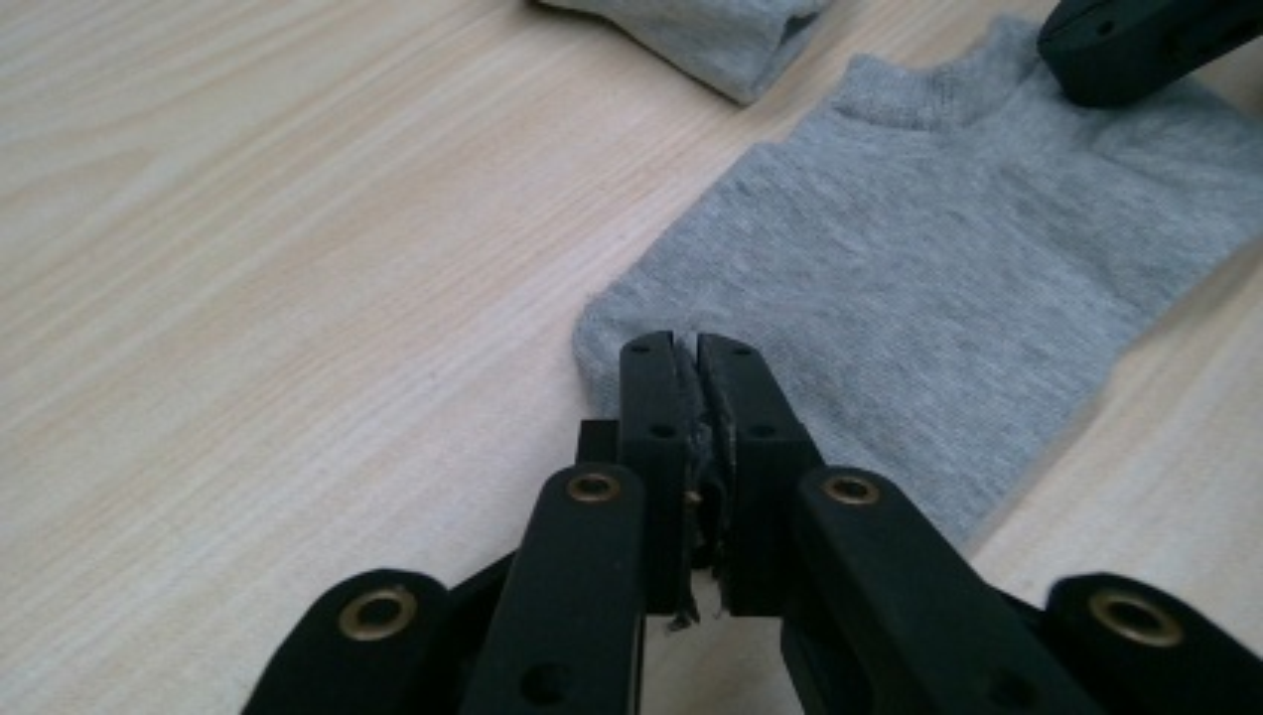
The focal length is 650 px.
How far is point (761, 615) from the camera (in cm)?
7.8
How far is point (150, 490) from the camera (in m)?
0.12
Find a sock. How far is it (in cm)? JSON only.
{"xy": [921, 281], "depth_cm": 12.9}
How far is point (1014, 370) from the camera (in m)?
0.12
